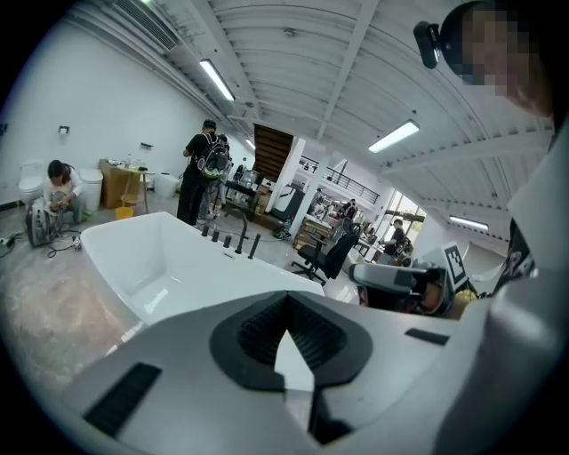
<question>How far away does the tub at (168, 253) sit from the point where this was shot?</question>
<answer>The depth is 0.86m.</answer>
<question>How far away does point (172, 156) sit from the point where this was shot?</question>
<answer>The depth is 2.43m.</answer>
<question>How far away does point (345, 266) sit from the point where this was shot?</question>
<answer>The depth is 2.70m.</answer>
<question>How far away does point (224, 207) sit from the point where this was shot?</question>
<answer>The depth is 3.27m.</answer>
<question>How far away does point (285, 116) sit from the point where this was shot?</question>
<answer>The depth is 2.58m.</answer>
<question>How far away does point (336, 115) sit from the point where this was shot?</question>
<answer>The depth is 1.86m.</answer>
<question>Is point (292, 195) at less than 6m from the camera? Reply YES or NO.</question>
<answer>YES</answer>
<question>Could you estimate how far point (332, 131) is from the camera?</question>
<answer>It's 2.42m away.</answer>
